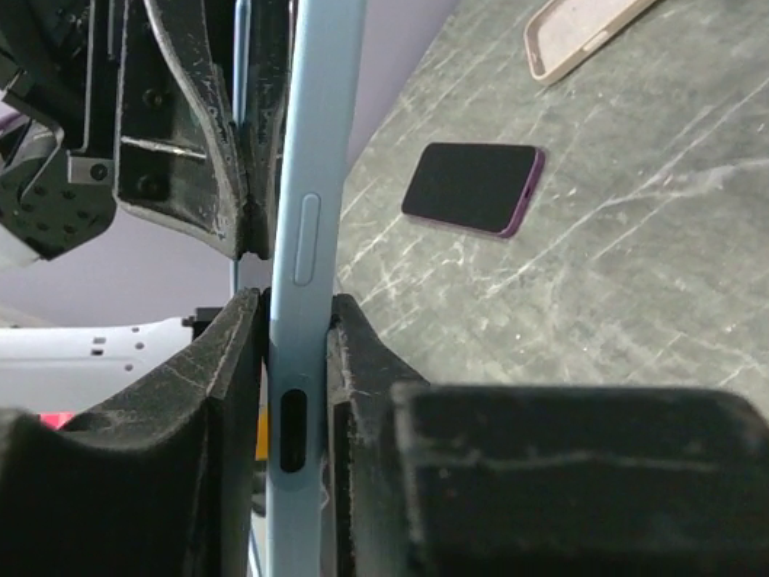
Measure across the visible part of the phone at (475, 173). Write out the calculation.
True size ~ 7.3 cm
Opposite edges: (463, 227), (482, 143)
Apparent size = sqrt((482 - 463)**2 + (227 - 143)**2) = 86 px
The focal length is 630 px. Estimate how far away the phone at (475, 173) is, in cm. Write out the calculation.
Distance = focal length * true size / apparent size = 630 * 7.3 / 86 = 53.5 cm
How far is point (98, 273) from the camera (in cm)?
75.5
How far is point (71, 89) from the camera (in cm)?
29.8
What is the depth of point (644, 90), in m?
0.398
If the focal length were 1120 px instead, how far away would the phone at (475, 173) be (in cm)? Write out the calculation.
Distance = focal length * true size / apparent size = 1120 * 7.3 / 86 = 95.1 cm
